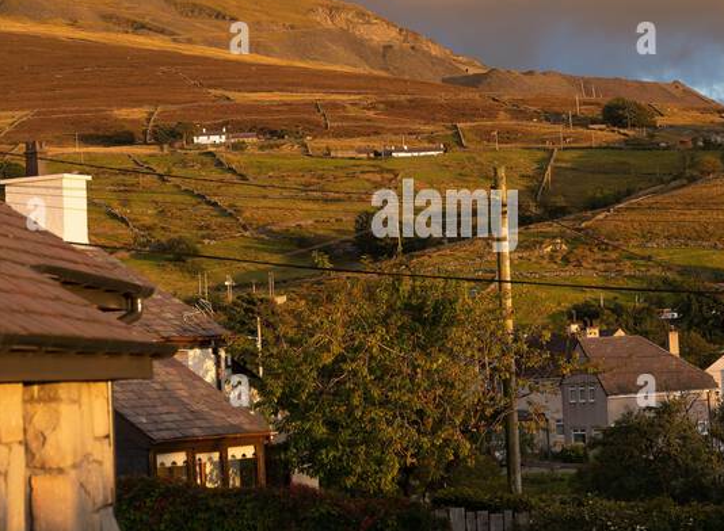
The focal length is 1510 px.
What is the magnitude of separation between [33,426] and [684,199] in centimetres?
6810

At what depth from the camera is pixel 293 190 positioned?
70.7 meters

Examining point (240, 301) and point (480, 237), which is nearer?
point (240, 301)

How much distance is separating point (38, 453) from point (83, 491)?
1.34 ft

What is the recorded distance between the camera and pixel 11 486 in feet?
24.8

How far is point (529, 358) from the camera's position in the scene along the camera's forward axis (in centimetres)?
3370

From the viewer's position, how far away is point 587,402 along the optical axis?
227ft

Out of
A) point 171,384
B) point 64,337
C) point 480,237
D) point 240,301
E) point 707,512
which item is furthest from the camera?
point 480,237

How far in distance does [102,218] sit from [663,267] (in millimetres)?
23797

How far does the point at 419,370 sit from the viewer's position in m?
32.2

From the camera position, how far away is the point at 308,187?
2814 inches

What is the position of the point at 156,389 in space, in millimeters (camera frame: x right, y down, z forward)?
(-4101, 2487, 30500)

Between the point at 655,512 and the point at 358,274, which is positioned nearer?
the point at 655,512

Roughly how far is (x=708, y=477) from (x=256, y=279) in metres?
28.1

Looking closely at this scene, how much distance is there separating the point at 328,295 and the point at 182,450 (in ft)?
18.9

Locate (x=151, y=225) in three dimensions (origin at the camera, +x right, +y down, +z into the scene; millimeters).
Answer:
(-8430, -1600, 61166)

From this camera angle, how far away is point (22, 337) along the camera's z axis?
6.72 m

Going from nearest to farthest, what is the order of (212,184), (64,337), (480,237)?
(64,337), (480,237), (212,184)

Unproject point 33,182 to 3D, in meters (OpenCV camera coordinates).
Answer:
(-3.22, -0.82, 15.02)

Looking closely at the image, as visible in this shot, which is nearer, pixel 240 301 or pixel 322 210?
pixel 240 301

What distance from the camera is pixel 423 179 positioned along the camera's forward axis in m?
75.3

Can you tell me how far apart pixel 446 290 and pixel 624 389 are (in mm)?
35829

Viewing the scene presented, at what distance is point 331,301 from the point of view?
33.4 metres
